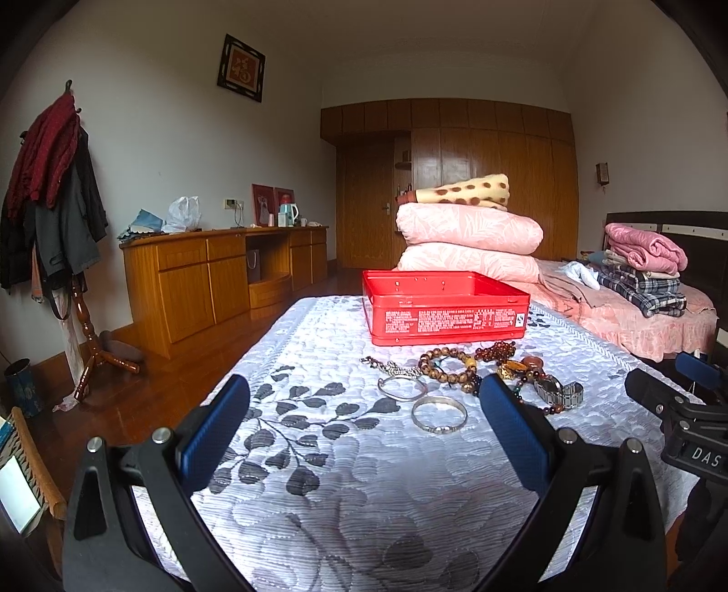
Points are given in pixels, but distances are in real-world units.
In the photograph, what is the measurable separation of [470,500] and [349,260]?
442.8cm

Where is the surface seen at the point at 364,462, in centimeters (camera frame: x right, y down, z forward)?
(-0.1, 11.5, 17.4)

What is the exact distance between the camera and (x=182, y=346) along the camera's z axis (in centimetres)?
138.2

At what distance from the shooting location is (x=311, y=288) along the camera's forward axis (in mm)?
2877

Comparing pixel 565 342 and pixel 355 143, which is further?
pixel 355 143

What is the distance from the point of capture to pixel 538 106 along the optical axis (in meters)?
2.64

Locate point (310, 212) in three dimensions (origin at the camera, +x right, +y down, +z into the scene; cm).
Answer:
(-75.5, -118.8, 366.4)

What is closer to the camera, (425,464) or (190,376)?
(425,464)

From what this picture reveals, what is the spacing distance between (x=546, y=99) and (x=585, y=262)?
2619mm

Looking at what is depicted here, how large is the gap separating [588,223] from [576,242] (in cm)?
42.0

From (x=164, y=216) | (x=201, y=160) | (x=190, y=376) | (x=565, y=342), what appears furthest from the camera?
(x=201, y=160)

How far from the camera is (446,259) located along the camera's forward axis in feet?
3.79

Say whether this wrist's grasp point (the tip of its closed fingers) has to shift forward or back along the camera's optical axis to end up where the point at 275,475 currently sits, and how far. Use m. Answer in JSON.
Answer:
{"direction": "forward", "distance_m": 0.024}

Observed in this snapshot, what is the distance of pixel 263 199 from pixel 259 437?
9.593 feet

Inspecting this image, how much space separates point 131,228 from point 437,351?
1.68 meters

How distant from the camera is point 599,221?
7.558ft

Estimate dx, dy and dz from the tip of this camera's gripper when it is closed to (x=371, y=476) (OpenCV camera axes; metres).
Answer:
(0.003, 0.083, 0.030)

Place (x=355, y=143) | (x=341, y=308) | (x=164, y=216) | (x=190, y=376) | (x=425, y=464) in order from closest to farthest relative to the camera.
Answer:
1. (x=425, y=464)
2. (x=341, y=308)
3. (x=190, y=376)
4. (x=164, y=216)
5. (x=355, y=143)

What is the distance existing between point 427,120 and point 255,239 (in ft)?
9.10

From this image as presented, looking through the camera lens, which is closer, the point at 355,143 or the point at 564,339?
the point at 564,339

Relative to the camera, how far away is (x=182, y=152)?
1.60m

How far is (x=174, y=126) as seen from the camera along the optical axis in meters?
1.45

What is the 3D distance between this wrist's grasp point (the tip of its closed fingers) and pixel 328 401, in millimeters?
140

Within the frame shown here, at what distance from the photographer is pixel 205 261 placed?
1.53 m

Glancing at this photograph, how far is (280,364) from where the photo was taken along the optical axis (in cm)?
31.8

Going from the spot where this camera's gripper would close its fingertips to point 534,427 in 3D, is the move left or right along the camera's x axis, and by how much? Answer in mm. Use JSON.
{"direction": "right", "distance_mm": 52}

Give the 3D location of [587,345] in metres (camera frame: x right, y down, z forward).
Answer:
(0.350, 0.074, 0.337)
